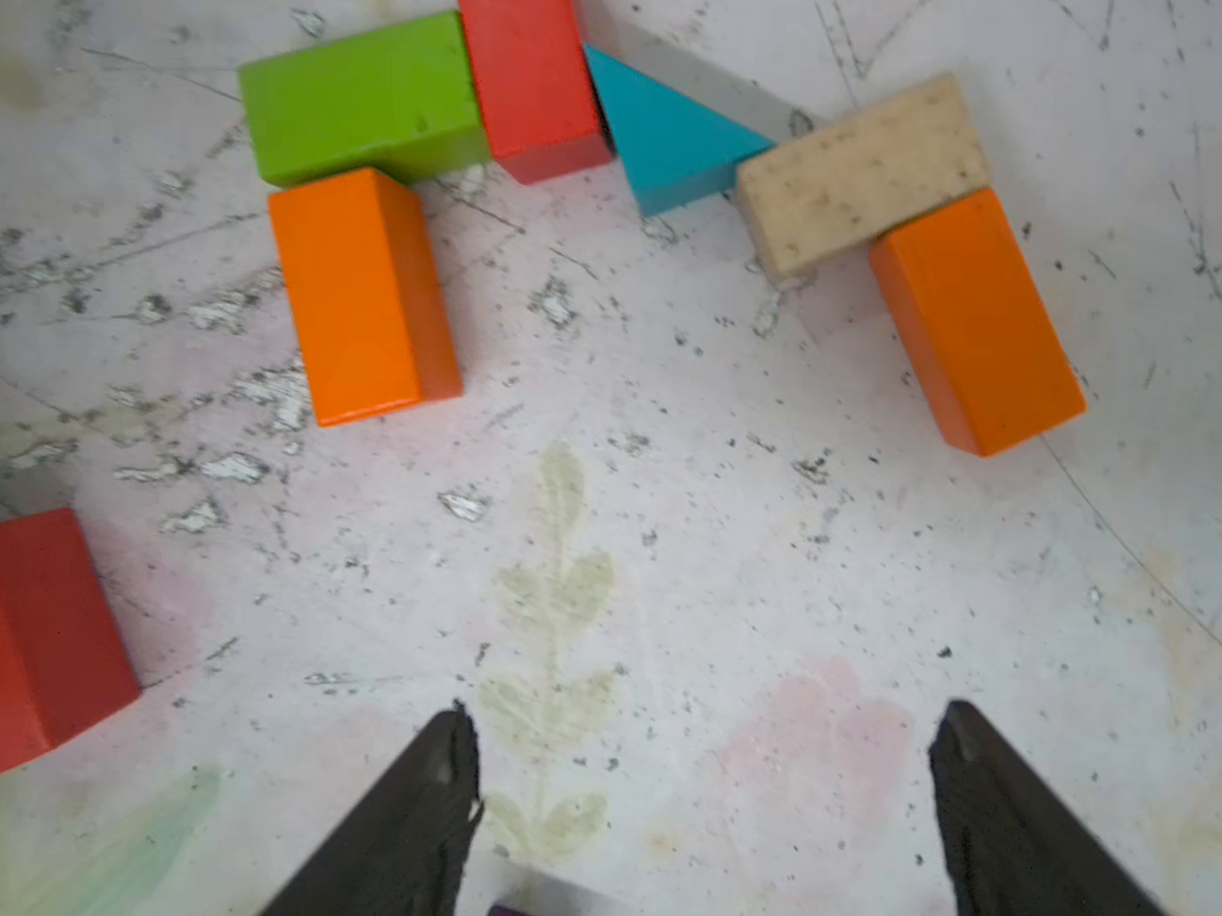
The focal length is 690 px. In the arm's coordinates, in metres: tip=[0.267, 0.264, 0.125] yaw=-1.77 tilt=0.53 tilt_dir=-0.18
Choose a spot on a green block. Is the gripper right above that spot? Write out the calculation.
Green block: at (356, 103)
Going straight down, the gripper lands at: (703, 568)
Error right in the picture ≈ -0.092 m
Error up in the picture ≈ 0.118 m
Picture right, in the arm's axes = (cos(yaw), sin(yaw)) = (cos(-1.77), sin(-1.77)) = (-0.198, -0.980)
Picture up, in the arm's axes = (-sin(yaw), cos(yaw)) = (0.980, -0.198)
Move = error right × picture right + error up × picture up = -0.092 × (-0.198, -0.980) + 0.118 × (0.980, -0.198) = (0.134, 0.067) m
Goal = tip + move = (0.267, 0.264) + (0.134, 0.067) = (0.401, 0.331) m
Distance to move = √(0.134² + 0.067²) = 0.150 m
Lined up (within 0.02 m)? 0.150 ≥ 0.02, so no
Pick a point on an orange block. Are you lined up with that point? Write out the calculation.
Orange block: at (979, 335)
Going straight down, the gripper lands at: (703, 568)
Error right in the picture ≈ 0.070 m
Error up in the picture ≈ 0.062 m
Picture right, in the arm's axes = (cos(yaw), sin(yaw)) = (cos(-1.77), sin(-1.77)) = (-0.198, -0.980)
Picture up, in the arm's axes = (-sin(yaw), cos(yaw)) = (0.980, -0.198)
Move = error right × picture right + error up × picture up = 0.070 × (-0.198, -0.980) + 0.062 × (0.980, -0.198) = (0.047, -0.081) m
Goal = tip + move = (0.267, 0.264) + (0.047, -0.081) = (0.314, 0.183) m
Distance to move = √(0.047² + (-0.081)²) = 0.094 m
Lined up (within 0.02 m)? 0.094 ≥ 0.02, so no
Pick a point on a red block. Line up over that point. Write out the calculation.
Red block: at (17, 657)
Going straight down, the gripper lands at: (703, 568)
Error right in the picture ≈ -0.183 m
Error up in the picture ≈ -0.019 m
Picture right, in the arm's axes = (cos(yaw), sin(yaw)) = (cos(-1.77), sin(-1.77)) = (-0.198, -0.980)
Picture up, in the arm's axes = (-sin(yaw), cos(yaw)) = (0.980, -0.198)
Move = error right × picture right + error up × picture up = -0.183 × (-0.198, -0.980) + (-0.019) × (0.980, -0.198) = (0.018, 0.183) m
Goal = tip + move = (0.267, 0.264) + (0.018, 0.183) = (0.285, 0.447) m
Distance to move = √(0.018² + 0.183²) = 0.184 m
Already lined up (within 0.02 m)? 0.184 ≥ 0.02, so no
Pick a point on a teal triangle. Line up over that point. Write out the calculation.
Teal triangle: at (681, 145)
Going straight down, the gripper lands at: (703, 568)
Error right in the picture ≈ -0.006 m
Error up in the picture ≈ 0.107 m
Picture right, in the arm's axes = (cos(yaw), sin(yaw)) = (cos(-1.77), sin(-1.77)) = (-0.198, -0.980)
Picture up, in the arm's axes = (-sin(yaw), cos(yaw)) = (0.980, -0.198)
Move = error right × picture right + error up × picture up = -0.006 × (-0.198, -0.980) + 0.107 × (0.980, -0.198) = (0.106, -0.015) m
Goal = tip + move = (0.267, 0.264) + (0.106, -0.015) = (0.373, 0.249) m
Distance to move = √(0.106² + (-0.015)²) = 0.107 m
Already lined up (within 0.02 m)? 0.107 ≥ 0.02, so no
